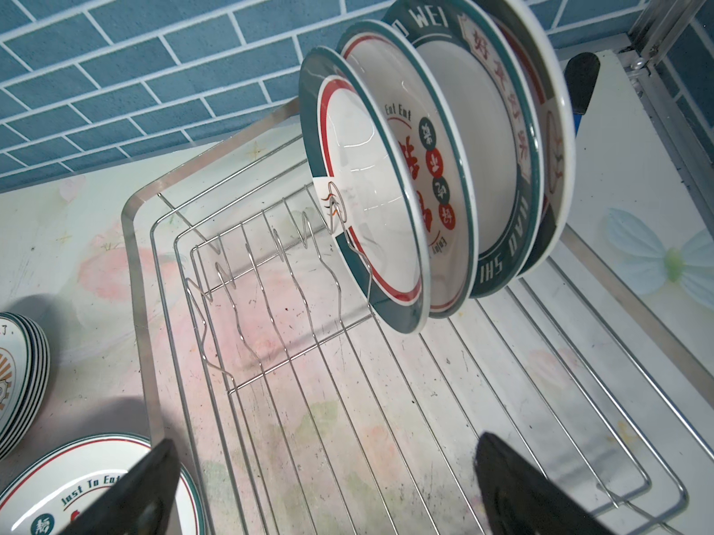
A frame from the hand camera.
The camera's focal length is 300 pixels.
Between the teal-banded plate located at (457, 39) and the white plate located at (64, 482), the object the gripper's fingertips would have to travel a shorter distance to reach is the teal-banded plate.
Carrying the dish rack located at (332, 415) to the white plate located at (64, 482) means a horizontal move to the left in the frame.
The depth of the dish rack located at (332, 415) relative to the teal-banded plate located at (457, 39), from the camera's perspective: farther.
